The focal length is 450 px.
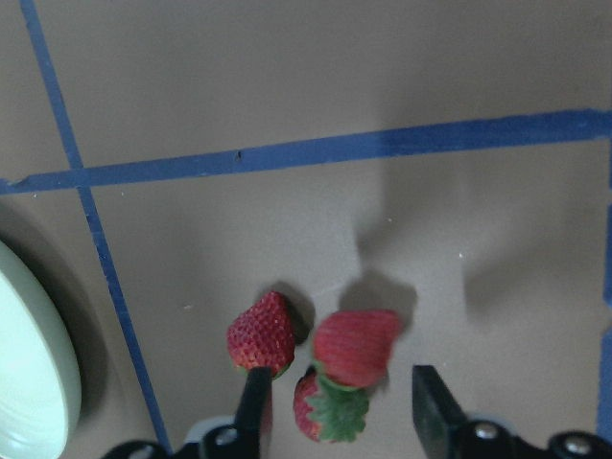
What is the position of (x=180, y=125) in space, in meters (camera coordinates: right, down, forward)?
(-0.055, -0.046, 0.196)

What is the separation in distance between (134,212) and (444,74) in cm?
15.9

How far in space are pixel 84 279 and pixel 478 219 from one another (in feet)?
0.710

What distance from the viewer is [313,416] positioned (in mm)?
183

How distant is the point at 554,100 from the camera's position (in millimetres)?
137

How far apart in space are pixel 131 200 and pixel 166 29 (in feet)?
0.276

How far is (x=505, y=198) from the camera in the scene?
0.152m

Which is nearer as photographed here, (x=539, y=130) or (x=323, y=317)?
(x=539, y=130)

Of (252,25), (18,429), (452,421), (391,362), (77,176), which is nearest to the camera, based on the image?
(452,421)

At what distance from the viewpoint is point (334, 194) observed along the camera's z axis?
0.177m

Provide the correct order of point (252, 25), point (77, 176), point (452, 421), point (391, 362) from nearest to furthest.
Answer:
point (452, 421), point (252, 25), point (391, 362), point (77, 176)

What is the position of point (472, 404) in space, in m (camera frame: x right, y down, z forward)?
(0.069, 0.073, 0.184)

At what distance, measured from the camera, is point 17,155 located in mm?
246

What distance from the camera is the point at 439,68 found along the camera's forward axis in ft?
0.481

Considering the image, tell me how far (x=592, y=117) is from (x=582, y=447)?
9.3 centimetres

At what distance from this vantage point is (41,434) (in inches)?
12.33

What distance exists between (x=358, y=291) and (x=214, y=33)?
0.390ft

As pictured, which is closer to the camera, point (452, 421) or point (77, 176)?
point (452, 421)

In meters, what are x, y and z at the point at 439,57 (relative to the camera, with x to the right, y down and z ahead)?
(0.044, -0.056, 0.146)

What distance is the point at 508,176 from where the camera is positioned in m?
0.149

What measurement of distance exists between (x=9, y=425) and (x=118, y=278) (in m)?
0.191

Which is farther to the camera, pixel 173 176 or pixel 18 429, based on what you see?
pixel 18 429

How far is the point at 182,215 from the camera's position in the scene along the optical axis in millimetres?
213
